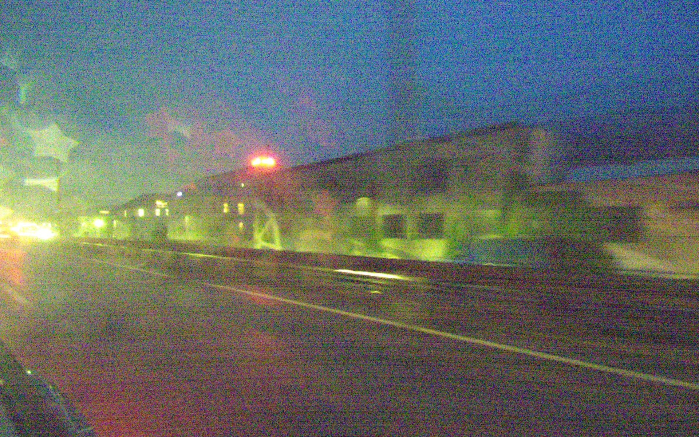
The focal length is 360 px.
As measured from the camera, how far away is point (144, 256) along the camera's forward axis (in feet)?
54.2

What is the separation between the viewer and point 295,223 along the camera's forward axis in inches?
2070

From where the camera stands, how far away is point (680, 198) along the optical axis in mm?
23594

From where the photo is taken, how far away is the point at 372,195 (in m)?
42.2

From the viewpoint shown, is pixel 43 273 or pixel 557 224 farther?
pixel 557 224

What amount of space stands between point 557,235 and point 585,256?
2392 millimetres

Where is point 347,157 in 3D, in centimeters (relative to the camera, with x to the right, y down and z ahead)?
(45, -735, 4564)

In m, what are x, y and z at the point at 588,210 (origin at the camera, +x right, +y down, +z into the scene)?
(18.34, -0.47, 27.26)

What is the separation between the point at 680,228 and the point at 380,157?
1025 inches

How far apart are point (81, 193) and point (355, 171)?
3486 centimetres

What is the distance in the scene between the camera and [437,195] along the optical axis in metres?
36.1

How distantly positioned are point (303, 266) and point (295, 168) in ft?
152

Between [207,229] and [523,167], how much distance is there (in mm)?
59369

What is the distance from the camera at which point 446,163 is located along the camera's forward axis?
35483 millimetres

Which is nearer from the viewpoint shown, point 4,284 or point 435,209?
point 4,284

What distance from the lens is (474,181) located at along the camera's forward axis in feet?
110

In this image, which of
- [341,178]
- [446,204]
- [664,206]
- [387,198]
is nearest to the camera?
[664,206]

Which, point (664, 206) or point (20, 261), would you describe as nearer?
point (20, 261)

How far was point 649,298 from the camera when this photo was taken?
428cm

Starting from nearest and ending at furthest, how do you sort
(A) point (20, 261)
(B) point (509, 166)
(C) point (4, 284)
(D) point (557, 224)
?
(C) point (4, 284), (A) point (20, 261), (D) point (557, 224), (B) point (509, 166)

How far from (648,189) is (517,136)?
9.74 metres

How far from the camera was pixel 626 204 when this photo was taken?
25694 mm

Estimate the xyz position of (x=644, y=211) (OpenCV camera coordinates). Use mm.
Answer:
(20661, -372, 24956)
